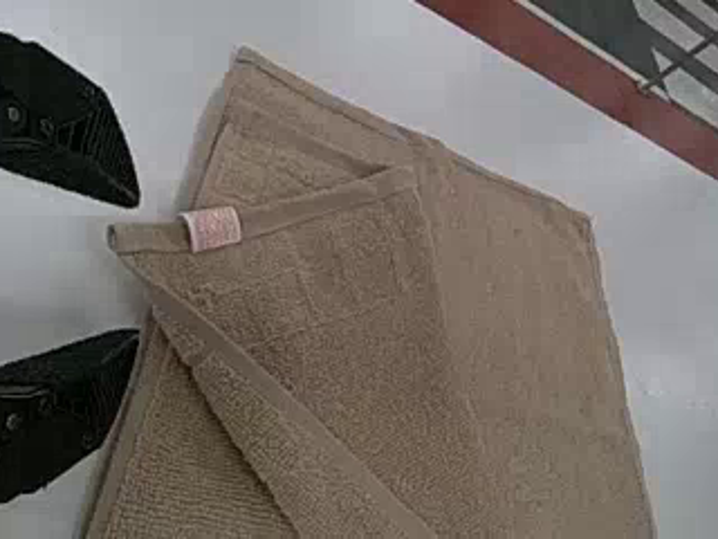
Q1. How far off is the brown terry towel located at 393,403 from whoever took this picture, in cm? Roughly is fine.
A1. 26 cm

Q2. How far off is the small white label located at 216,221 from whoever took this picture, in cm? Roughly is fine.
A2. 24 cm

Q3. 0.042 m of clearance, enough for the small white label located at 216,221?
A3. yes

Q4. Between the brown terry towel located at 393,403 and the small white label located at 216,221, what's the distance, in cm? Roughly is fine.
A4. 14 cm

